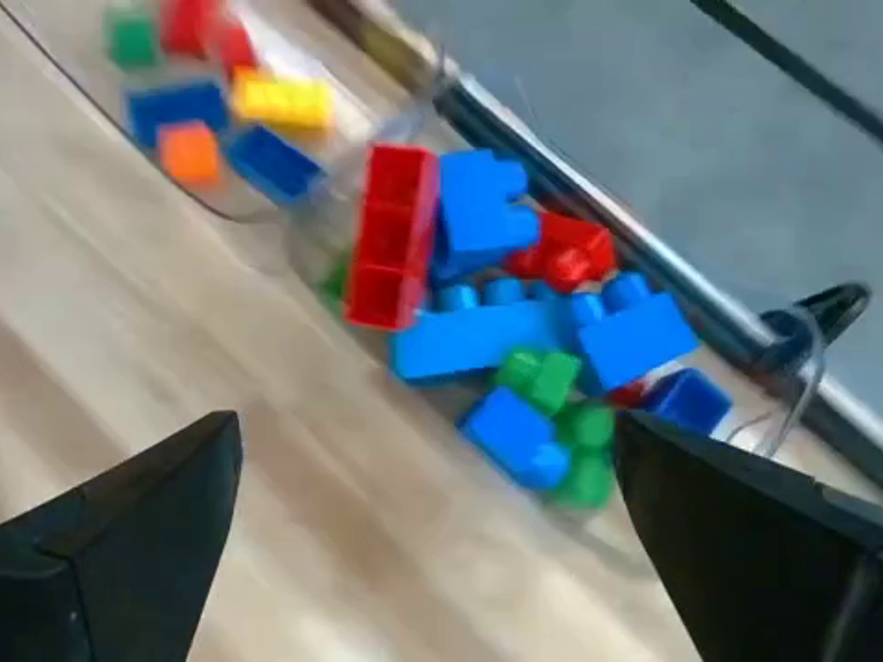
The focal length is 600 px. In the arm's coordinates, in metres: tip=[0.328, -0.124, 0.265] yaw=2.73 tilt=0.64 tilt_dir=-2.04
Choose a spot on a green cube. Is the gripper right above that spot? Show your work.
Green cube: at (127, 46)
Spot straight below the gripper: (374, 483)
Error right in the picture ~ -0.181 m
Error up in the picture ~ 0.300 m
Picture right, in the arm's axes = (cos(yaw), sin(yaw)) = (cos(2.73), sin(2.73)) = (-0.916, 0.400)
Picture up, in the arm's axes = (-sin(yaw), cos(yaw)) = (-0.400, -0.916)
Move = error right * picture right + error up * picture up = -0.181 * (-0.916, 0.400) + 0.300 * (-0.400, -0.916) = (0.046, -0.347) m
New position = tip + move = (0.328, -0.124) + (0.046, -0.347) = (0.374, -0.471) m
Length of the move = sqrt(0.046**2 + (-0.347)**2) = 0.350 m
Lined up (within 0.02 m)? 0.350 >= 0.02, so no
